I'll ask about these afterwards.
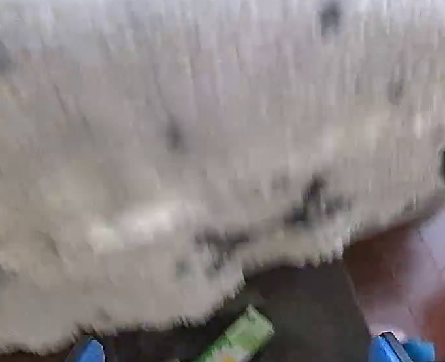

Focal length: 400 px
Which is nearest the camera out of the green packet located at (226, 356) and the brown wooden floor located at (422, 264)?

the green packet

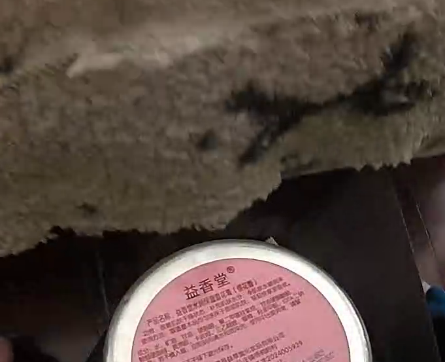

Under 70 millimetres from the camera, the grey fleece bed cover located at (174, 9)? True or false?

false

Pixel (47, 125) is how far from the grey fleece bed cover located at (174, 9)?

approx. 48 millimetres

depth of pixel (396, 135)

approx. 171 millimetres

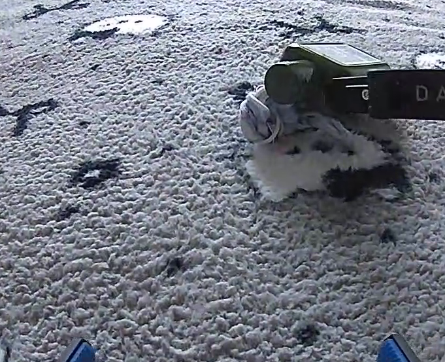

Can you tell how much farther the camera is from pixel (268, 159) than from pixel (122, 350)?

approx. 81 millimetres

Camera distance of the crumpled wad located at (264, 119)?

approx. 216 millimetres

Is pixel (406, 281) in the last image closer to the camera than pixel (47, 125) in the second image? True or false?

false

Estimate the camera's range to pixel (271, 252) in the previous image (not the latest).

approx. 102 millimetres

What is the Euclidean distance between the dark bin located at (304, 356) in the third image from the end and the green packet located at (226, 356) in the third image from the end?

approx. 96 millimetres

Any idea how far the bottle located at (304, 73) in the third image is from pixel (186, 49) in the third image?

approx. 137 millimetres

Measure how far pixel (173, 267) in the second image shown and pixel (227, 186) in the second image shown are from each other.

approx. 69 millimetres

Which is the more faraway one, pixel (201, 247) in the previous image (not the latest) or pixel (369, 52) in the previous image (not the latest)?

pixel (369, 52) in the previous image (not the latest)

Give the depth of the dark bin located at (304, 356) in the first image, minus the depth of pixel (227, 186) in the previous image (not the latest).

276 millimetres

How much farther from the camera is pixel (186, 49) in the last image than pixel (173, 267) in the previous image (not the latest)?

219 millimetres

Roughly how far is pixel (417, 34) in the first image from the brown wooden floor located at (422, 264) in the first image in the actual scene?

approx. 576 millimetres

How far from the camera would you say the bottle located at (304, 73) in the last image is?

approx. 211 millimetres

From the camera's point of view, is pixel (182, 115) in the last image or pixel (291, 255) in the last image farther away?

pixel (182, 115) in the last image

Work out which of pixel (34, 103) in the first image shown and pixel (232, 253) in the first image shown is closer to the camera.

pixel (34, 103) in the first image shown

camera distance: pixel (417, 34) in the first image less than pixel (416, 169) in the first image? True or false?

true

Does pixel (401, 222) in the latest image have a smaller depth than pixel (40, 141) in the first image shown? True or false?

false

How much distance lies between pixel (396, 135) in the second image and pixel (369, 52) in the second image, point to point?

approx. 61 millimetres

